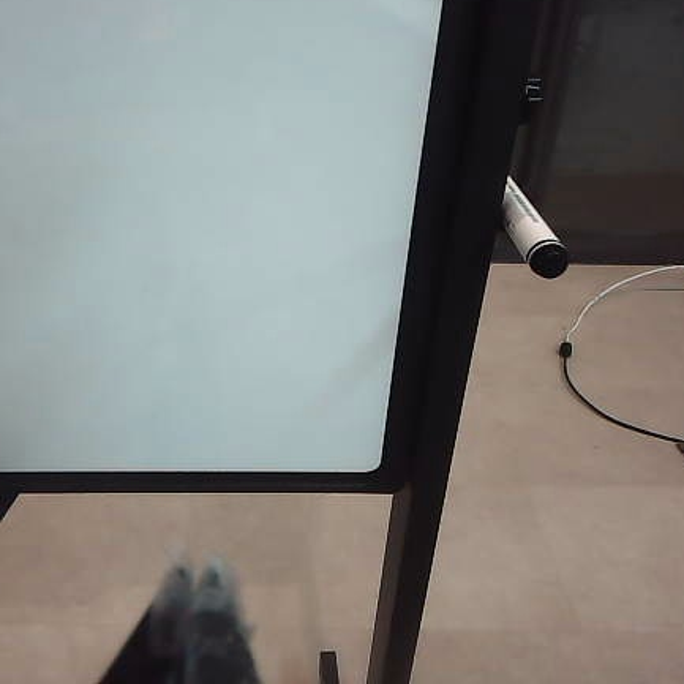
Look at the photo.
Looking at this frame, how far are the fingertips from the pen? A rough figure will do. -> 28 cm.
